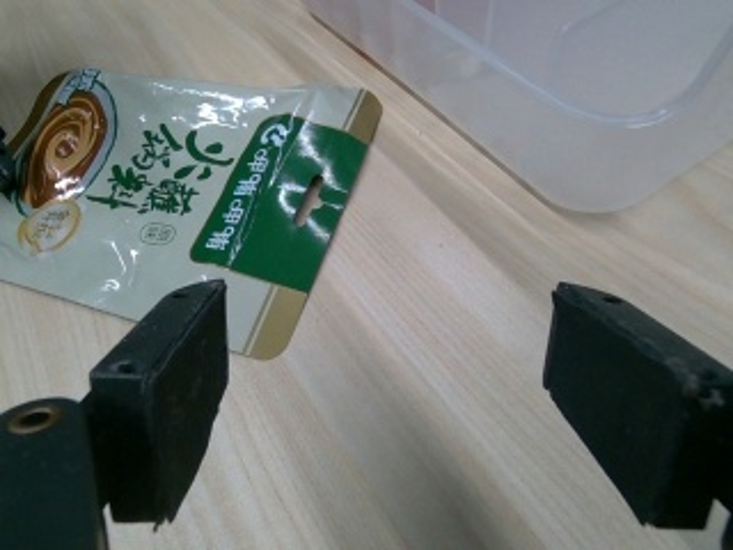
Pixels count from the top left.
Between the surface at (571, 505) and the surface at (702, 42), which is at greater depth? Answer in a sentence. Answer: Between the surface at (571, 505) and the surface at (702, 42), the object deeper in the scene is the surface at (702, 42).
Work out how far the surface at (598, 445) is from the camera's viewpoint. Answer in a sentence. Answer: Looking through the camera, the surface at (598, 445) is about 8.5 cm away.
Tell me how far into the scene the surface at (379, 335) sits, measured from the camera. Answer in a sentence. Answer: The surface at (379, 335) appears at a camera distance of 16.4 cm.
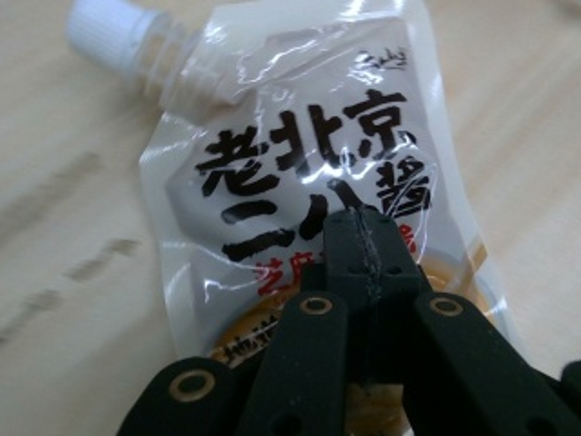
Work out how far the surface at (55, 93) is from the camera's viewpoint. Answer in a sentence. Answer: Looking through the camera, the surface at (55, 93) is about 12.2 cm away.
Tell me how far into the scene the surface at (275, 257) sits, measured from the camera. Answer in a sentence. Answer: The surface at (275, 257) appears at a camera distance of 9.3 cm.
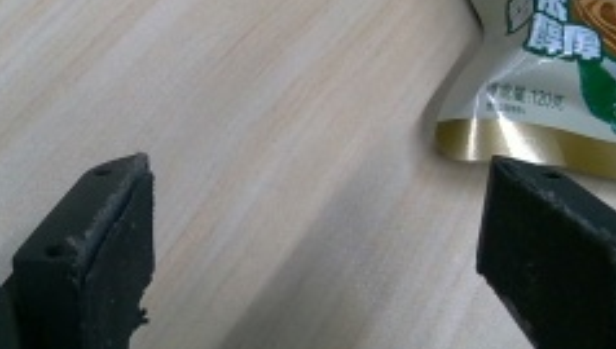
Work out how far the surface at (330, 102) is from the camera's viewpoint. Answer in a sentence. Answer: Looking through the camera, the surface at (330, 102) is about 15.0 cm away.
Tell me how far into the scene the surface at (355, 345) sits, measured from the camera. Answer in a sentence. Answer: The surface at (355, 345) appears at a camera distance of 13.0 cm.
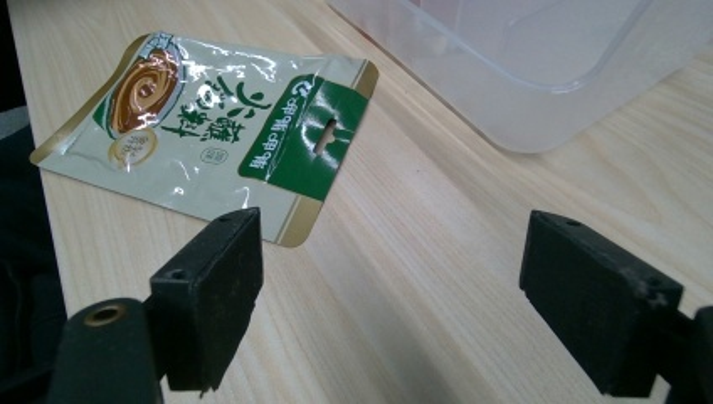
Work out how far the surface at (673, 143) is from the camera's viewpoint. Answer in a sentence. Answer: Looking through the camera, the surface at (673, 143) is about 17.7 cm away.
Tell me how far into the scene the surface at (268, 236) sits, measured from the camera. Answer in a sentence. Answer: The surface at (268, 236) appears at a camera distance of 17.2 cm.
